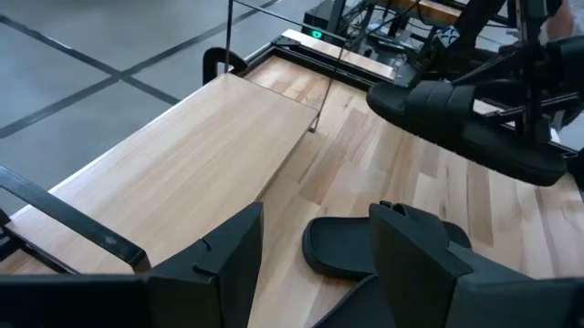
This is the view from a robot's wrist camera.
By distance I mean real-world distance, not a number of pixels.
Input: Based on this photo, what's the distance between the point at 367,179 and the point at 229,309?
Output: 0.461 m
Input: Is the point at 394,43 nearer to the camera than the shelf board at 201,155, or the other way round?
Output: the shelf board at 201,155
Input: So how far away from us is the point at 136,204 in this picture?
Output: 0.354 m
